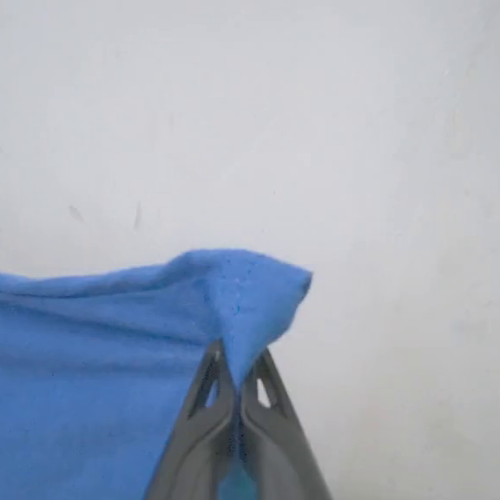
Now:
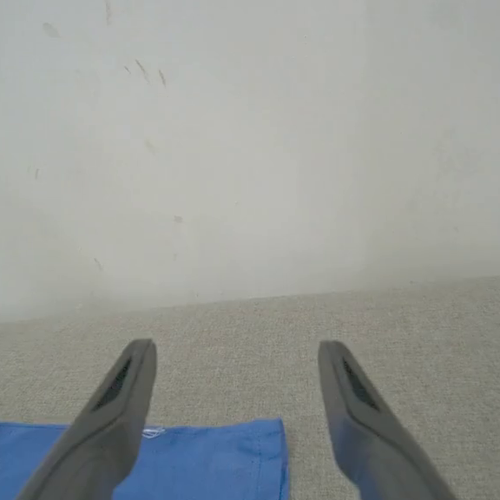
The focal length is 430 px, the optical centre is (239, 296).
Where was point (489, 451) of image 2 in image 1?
out of view
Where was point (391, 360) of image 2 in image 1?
out of view
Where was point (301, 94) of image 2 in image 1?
[303, 329]
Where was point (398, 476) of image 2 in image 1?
on the gripper
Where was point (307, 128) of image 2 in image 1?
[302, 355]
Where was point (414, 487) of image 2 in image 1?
on the gripper
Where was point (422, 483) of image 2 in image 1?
on the gripper
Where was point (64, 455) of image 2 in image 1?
on the gripper
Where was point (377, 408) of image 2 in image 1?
on the gripper
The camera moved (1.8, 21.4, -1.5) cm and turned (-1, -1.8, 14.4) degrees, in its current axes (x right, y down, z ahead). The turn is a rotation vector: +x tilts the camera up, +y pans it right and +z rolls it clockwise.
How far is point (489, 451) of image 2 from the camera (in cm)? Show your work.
In image 1: out of view, so can't triangulate
Estimated depth ≈ 23.5 cm
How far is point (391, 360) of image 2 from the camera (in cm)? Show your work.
In image 1: out of view, so can't triangulate
Estimated depth ≈ 30.9 cm
